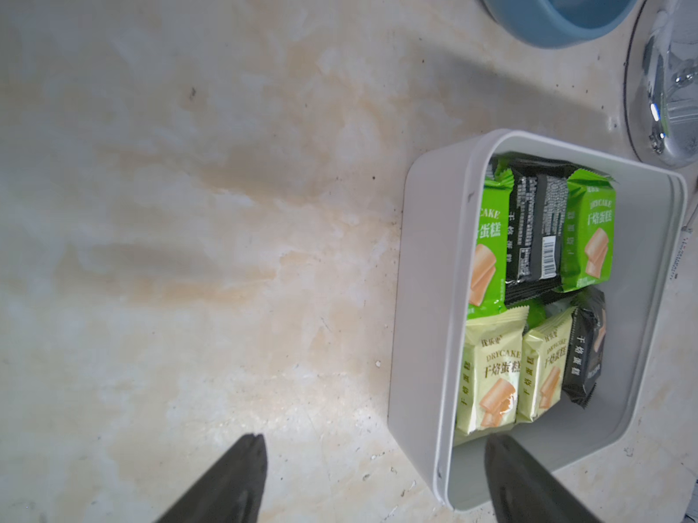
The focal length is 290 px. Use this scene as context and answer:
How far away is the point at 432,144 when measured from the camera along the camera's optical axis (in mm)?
171

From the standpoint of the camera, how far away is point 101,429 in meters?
0.134

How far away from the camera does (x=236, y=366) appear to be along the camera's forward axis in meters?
0.151

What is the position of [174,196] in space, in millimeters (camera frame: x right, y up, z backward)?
(-74, 26, -130)

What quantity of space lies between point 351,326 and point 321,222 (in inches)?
2.33

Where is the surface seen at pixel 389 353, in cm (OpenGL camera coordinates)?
(2.6, -5.5, -18.4)

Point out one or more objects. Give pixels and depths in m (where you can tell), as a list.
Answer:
- box (425, 281)
- packets (590, 235): 0.176 m

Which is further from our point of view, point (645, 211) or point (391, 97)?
point (645, 211)

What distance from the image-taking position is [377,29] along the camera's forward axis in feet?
0.490

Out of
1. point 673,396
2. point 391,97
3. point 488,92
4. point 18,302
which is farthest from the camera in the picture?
point 673,396

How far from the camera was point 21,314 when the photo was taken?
0.119 meters

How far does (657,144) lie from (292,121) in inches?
11.34

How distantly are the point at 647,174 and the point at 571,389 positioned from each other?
146 millimetres

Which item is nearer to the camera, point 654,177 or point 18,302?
point 18,302

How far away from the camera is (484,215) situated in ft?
0.472

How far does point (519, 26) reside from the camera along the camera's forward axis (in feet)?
0.487

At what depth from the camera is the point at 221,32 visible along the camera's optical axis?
12.8cm

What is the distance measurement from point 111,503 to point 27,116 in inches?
6.18
